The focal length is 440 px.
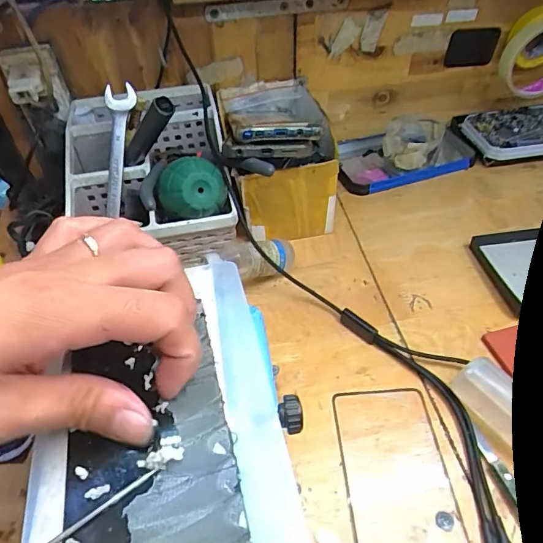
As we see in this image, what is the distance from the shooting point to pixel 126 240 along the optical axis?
8.69 inches

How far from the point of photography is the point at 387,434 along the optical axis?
0.327m

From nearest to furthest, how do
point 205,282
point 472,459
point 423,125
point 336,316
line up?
point 205,282, point 472,459, point 336,316, point 423,125

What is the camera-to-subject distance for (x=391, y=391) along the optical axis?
34.9 centimetres

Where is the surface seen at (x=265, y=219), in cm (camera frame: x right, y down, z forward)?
(-0.7, -5.3, 44.9)

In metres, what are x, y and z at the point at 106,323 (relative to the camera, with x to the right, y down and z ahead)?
(-0.066, 0.021, 0.178)

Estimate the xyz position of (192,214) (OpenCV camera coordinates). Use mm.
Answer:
(-68, -50, 384)

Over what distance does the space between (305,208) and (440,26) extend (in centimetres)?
24.7

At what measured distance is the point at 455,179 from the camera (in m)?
0.516

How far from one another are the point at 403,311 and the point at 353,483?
15.9 cm

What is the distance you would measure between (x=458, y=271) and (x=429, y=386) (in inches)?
5.16

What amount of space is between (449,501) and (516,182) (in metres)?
0.356

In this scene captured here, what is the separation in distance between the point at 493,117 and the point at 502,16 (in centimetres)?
10.9

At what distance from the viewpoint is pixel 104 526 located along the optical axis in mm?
172

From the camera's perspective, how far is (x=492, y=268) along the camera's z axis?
420 mm

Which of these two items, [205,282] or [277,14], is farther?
[277,14]

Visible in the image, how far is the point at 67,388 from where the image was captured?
0.608 ft

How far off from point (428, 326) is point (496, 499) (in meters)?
0.141

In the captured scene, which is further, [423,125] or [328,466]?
[423,125]

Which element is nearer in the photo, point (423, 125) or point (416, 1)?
point (416, 1)

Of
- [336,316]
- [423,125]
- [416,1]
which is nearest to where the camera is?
[336,316]

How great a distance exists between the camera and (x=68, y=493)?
179 millimetres

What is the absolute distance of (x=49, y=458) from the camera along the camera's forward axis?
7.60 inches
